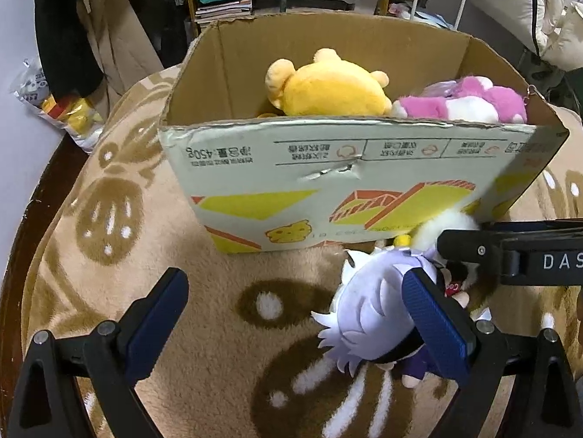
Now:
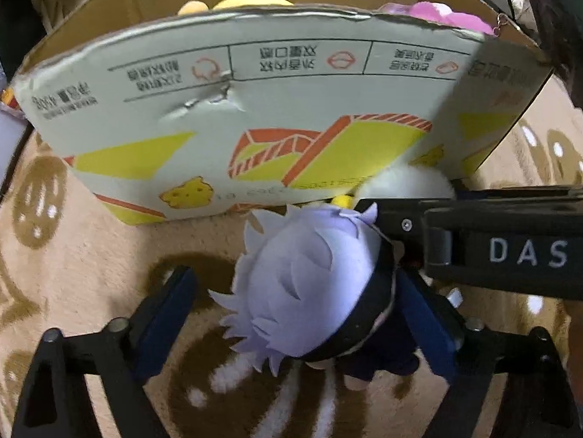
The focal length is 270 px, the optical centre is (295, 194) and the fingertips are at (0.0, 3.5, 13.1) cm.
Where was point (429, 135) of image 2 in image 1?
[472, 193]
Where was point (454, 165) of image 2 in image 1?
[486, 212]
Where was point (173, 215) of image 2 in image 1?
[268, 247]
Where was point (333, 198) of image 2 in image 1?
[395, 237]
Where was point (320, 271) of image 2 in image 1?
[397, 294]
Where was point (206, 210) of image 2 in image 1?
[297, 245]
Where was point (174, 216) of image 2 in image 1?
[268, 248]
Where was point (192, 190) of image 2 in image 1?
[295, 230]
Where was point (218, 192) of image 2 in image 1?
[315, 231]
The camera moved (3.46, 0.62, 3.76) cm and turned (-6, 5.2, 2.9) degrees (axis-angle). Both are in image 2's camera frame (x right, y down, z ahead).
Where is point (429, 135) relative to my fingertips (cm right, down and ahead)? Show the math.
In image 1: (472, 193)
Lens distortion: too large to triangulate
Depth by eye ≈ 11.6 cm
Right of the camera ≈ 6.4 cm
Down from the camera ≈ -2.8 cm
From the fingertips = (right, down, depth) − fingertips = (6.4, -2.8, 11.6) − (0.0, 3.5, 13.1) = (6.4, -6.3, -1.5) cm
Between the fingers? no
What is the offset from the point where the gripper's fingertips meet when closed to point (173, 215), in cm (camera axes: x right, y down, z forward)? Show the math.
In image 1: (268, 247)
Lens distortion: too large to triangulate
Depth by eye ≈ 13.6 cm
Right of the camera ≈ -6.6 cm
Down from the camera ≈ 1.1 cm
From the fingertips = (right, down, depth) − fingertips = (-6.6, 1.1, 13.6) − (0.0, 3.5, 13.1) = (-6.6, -2.4, 0.5) cm
Between the fingers? no
